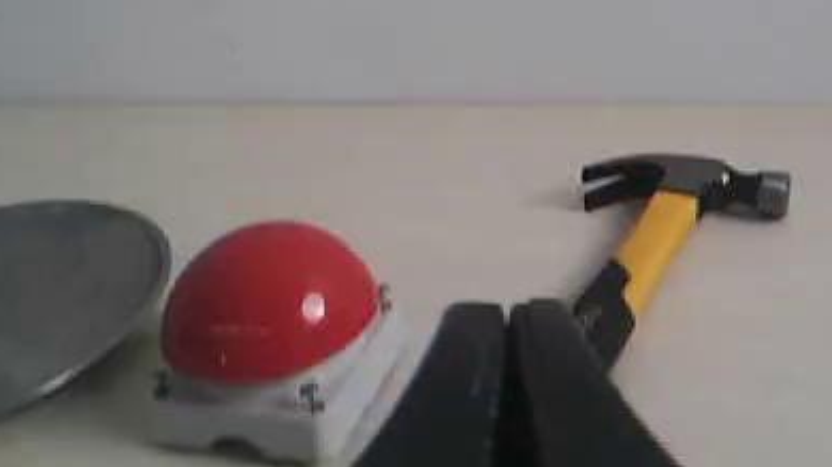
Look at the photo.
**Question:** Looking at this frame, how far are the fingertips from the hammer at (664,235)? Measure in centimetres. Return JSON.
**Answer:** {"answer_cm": 40.9}

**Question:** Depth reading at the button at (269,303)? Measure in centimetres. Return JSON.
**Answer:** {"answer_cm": 42.4}

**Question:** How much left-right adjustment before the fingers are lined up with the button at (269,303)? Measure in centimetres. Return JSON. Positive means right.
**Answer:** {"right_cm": -8.9}

